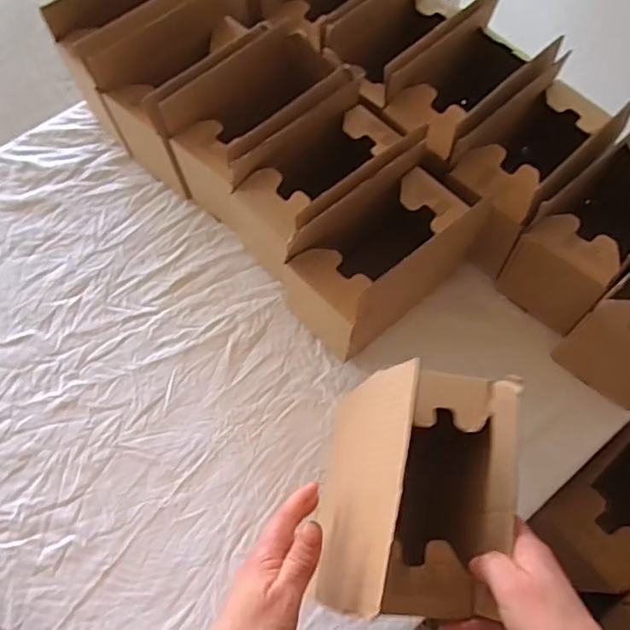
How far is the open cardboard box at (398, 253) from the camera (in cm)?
66.1
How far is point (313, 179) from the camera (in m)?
0.625
